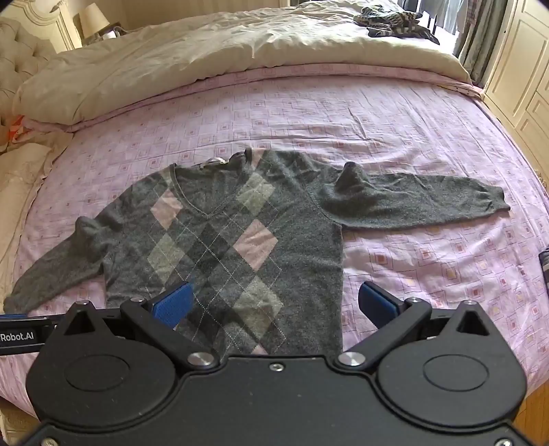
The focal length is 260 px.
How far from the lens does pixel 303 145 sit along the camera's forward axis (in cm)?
49.4

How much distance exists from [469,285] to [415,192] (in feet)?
0.638

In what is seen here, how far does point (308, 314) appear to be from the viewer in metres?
0.328

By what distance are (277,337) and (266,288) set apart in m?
0.070

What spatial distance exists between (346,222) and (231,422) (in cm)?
37.3

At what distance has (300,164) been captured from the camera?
1.479ft

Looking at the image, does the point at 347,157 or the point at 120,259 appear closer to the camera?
the point at 120,259

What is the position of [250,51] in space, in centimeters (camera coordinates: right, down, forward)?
(-7.7, -48.9, 59.4)

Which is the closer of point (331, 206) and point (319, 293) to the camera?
point (319, 293)

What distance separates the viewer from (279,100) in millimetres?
588

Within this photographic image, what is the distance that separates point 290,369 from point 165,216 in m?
0.420

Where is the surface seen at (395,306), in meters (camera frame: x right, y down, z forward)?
(0.047, 0.033, 0.093)

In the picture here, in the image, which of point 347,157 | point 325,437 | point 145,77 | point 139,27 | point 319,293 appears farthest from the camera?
point 139,27

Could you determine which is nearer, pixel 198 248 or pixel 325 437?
pixel 325 437

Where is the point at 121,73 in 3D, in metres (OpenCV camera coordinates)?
(-0.507, -0.496, 0.601)

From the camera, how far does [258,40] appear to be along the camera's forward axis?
23.75 inches

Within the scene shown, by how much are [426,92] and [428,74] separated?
4.10 inches

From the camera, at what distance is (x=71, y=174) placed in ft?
1.709

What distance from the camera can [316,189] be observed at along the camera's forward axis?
43.0 centimetres

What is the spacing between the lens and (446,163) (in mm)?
453

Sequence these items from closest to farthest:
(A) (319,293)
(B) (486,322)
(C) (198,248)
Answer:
(B) (486,322) → (A) (319,293) → (C) (198,248)

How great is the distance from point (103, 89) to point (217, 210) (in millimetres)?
628

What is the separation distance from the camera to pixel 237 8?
1149 mm
